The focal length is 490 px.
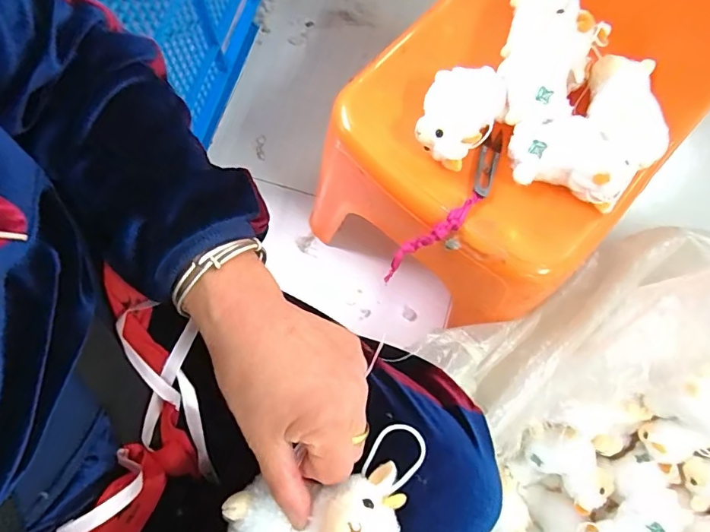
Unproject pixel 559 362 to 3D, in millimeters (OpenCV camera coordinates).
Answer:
(232, 110, 551)

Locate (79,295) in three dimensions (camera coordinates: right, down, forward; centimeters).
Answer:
(-17.5, 1.9, 30.9)

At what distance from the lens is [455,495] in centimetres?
31.3

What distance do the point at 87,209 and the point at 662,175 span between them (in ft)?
4.099

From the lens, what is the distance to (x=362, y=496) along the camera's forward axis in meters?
0.284

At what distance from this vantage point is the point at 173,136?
1.064 feet

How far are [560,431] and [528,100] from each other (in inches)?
16.91

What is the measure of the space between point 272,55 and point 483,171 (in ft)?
1.952

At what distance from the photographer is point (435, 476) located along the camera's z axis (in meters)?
0.314

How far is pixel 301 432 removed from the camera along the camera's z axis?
263mm

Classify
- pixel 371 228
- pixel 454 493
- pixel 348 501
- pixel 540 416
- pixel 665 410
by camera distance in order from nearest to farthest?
1. pixel 348 501
2. pixel 454 493
3. pixel 540 416
4. pixel 665 410
5. pixel 371 228

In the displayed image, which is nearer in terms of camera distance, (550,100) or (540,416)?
(550,100)

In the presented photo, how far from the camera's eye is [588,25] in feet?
1.592

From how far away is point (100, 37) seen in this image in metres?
0.311

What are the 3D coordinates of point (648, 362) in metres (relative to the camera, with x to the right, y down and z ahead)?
(0.301, 0.099, 0.500)

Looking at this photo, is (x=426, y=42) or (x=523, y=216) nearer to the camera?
(x=523, y=216)

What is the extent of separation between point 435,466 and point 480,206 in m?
0.289

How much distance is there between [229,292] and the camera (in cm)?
28.0

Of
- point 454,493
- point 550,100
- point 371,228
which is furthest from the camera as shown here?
point 371,228

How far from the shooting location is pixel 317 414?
0.262 metres

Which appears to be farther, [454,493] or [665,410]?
[665,410]

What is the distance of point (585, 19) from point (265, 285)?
42.5 centimetres

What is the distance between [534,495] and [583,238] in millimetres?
401
